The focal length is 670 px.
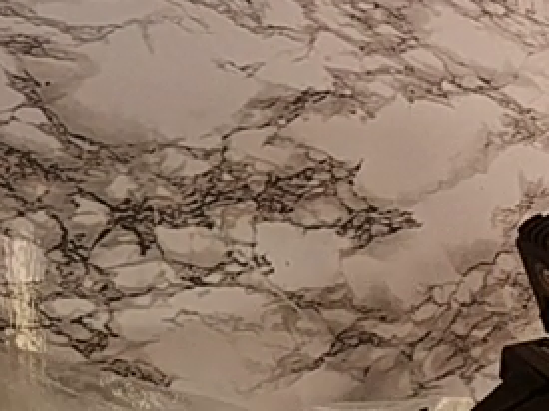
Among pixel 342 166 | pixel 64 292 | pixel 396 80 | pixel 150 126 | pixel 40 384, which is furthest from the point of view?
pixel 396 80

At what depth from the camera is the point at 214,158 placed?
0.383m

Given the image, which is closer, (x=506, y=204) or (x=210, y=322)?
(x=210, y=322)

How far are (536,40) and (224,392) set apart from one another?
48.3cm

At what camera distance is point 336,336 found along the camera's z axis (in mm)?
375

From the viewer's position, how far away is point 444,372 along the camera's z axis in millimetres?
403

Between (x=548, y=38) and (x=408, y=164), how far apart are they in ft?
0.978

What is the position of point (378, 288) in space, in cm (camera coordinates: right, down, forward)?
(6.3, 5.0, 40.3)

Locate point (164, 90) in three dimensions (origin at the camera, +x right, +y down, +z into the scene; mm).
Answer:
(-64, -67, 385)

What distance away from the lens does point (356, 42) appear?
484 mm

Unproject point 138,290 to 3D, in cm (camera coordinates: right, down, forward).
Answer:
(-6.7, 4.2, 33.0)

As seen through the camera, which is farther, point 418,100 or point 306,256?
point 418,100

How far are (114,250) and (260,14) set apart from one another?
0.204 meters

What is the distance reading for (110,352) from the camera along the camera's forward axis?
310mm

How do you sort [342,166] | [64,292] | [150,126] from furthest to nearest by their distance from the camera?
[342,166] > [150,126] > [64,292]

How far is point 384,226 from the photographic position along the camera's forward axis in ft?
1.395

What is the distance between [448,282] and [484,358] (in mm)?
56

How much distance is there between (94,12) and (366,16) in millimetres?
217

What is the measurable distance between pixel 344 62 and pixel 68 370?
286 millimetres

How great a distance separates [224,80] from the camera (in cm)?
40.9

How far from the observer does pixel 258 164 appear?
39.7cm

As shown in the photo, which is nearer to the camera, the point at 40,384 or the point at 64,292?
the point at 40,384

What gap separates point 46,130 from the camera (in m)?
0.338
